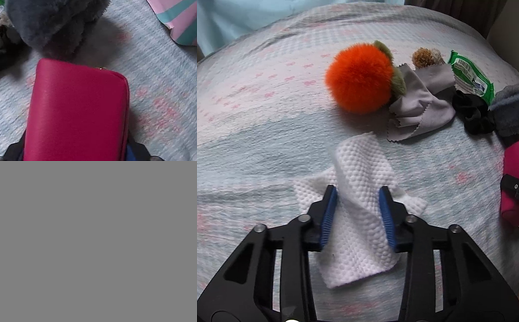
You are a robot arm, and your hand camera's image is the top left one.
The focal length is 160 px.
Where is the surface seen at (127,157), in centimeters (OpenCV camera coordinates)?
(2.0, 4.8, 9.1)

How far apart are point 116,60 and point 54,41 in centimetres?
5.6

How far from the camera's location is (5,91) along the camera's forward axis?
4.79 inches

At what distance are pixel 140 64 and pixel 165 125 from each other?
5.7 centimetres

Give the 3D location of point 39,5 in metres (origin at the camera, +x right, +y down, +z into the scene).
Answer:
(-0.037, -0.049, 0.089)

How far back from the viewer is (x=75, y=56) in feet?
0.452

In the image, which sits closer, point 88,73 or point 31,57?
point 88,73

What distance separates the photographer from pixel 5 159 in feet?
0.224

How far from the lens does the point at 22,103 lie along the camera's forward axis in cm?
11.9

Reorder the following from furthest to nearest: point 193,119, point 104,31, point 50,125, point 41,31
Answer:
point 104,31
point 193,119
point 41,31
point 50,125

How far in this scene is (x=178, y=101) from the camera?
0.127 metres

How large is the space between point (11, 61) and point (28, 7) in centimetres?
6.5

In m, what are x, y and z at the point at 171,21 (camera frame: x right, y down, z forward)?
(0.080, -0.063, 0.149)

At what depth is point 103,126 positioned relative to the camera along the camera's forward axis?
8.4cm

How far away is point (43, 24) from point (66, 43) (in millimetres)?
26

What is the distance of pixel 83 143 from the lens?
7.8cm

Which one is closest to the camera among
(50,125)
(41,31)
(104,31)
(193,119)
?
(50,125)

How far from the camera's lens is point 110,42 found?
146 millimetres

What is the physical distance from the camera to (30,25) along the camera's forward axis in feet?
0.303

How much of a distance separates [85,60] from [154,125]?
3.16 inches

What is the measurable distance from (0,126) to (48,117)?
2.66 inches

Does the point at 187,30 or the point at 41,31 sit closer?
the point at 41,31

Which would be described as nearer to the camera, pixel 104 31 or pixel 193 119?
pixel 193 119
